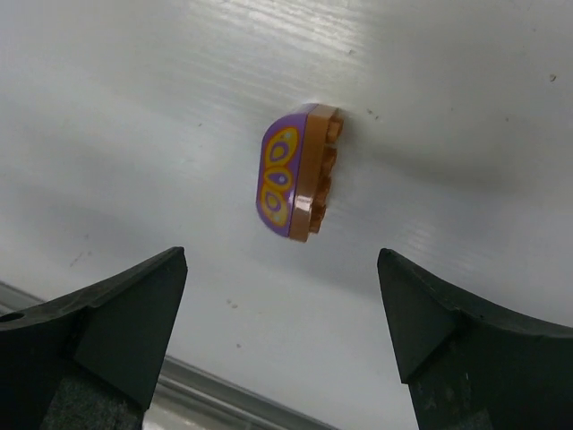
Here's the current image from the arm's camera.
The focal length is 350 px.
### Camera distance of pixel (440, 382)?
8.5 cm

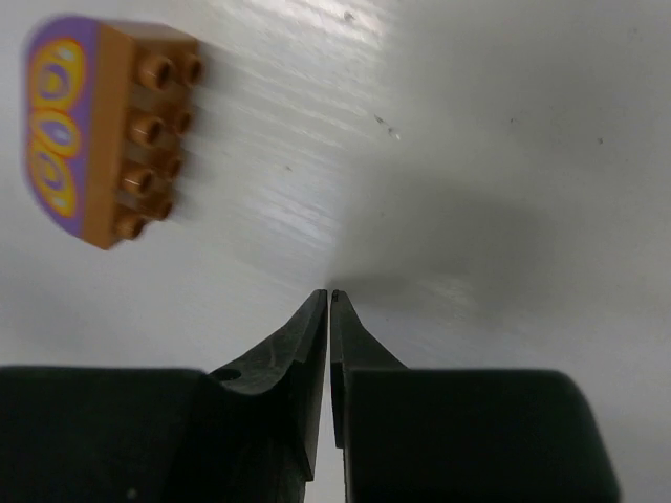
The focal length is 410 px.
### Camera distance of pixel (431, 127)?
12.3 cm

